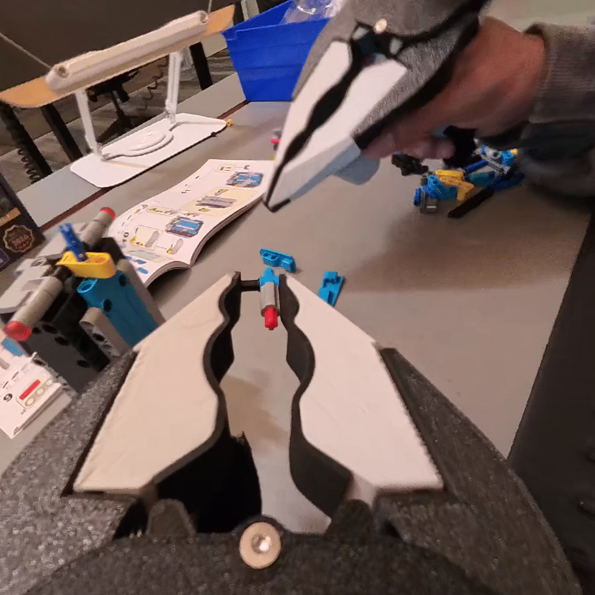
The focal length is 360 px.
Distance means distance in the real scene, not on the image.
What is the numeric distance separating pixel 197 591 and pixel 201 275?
27.9cm

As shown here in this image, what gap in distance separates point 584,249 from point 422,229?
102mm

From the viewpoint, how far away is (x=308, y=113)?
22.4 centimetres

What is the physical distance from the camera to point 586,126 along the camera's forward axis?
0.251 meters

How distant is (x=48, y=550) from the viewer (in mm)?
49

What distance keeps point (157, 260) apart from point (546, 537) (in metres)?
0.298

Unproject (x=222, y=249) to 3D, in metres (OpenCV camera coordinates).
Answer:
(-0.072, -0.043, 0.331)

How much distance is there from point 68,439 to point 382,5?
25.2 centimetres

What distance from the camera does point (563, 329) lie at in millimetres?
206

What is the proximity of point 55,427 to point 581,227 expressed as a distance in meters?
0.336

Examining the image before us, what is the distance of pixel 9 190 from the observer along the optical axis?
0.352m

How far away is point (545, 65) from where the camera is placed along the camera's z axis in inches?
9.38

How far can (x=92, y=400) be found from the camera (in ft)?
0.245

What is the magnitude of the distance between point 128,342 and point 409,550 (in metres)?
0.150

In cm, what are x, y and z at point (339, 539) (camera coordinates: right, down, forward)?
(0.6, 3.5, 5.1)

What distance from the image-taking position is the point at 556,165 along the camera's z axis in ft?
0.922

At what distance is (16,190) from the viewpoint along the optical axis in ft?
7.249

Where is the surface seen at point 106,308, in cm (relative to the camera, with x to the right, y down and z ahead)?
(-8.7, 0.5, 15.4)
